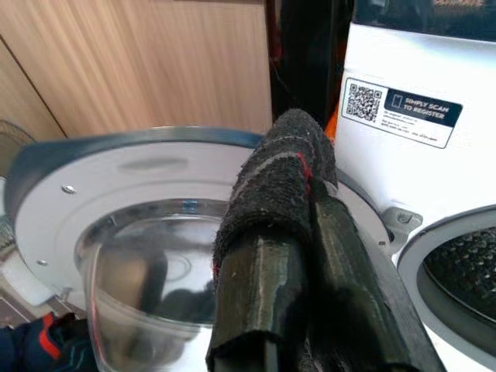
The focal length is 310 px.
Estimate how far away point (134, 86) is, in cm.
69.5
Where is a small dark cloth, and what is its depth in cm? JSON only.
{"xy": [281, 204], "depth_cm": 6.1}
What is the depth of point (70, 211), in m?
0.310
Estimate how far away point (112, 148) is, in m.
0.255
